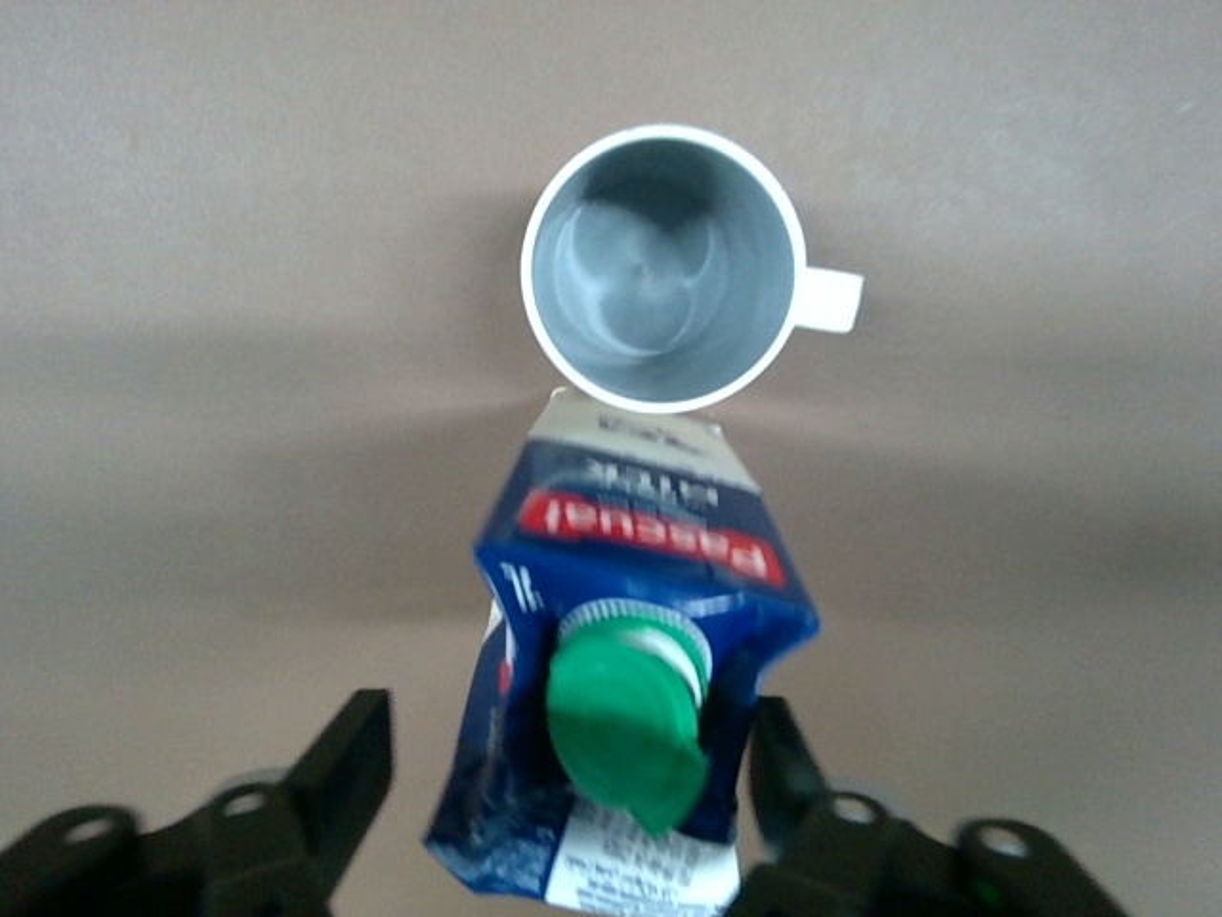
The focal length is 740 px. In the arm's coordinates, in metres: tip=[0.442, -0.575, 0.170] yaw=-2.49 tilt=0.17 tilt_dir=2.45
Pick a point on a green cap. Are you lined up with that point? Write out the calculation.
Green cap: pixel (631, 663)
Going straight down, the gripper lands at: (570, 746)
Gap right in the picture ≈ 0.012 m
Gap up in the picture ≈ 0.037 m
Picture right, in the arm's axes = (cos(yaw), sin(yaw)) = (cos(-2.49), sin(-2.49)) = (-0.795, -0.606)
Picture up, in the arm's axes = (-sin(yaw), cos(yaw)) = (0.606, -0.795)
Move = gap right × picture right + gap up × picture up = 0.012 × (-0.795, -0.606) + 0.037 × (0.606, -0.795) = (0.013, -0.037) m
New position = tip + move = (0.442, -0.575) + (0.013, -0.037) = (0.455, -0.612) m
Distance to move = √(0.013² + (-0.037)²) = 0.039 m
Lined up (within 0.02 m)? 0.039 ≥ 0.02, so no
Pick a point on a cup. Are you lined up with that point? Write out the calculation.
Cup: pixel (669, 281)
Going straight down, the gripper lands at: (570, 746)
Gap right in the picture ≈ 0.041 m
Gap up in the picture ≈ 0.098 m
Picture right, in the arm's axes = (cos(yaw), sin(yaw)) = (cos(-2.49), sin(-2.49)) = (-0.795, -0.606)
Picture up, in the arm's axes = (-sin(yaw), cos(yaw)) = (0.606, -0.795)
Move = gap right × picture right + gap up × picture up = 0.041 × (-0.795, -0.606) + 0.098 × (0.606, -0.795) = (0.027, -0.103) m
New position = tip + move = (0.442, -0.575) + (0.027, -0.103) = (0.469, -0.678) m
Distance to move = √(0.027² + (-0.103)²) = 0.106 m
Lined up (within 0.02 m)? 0.106 ≥ 0.02, so no
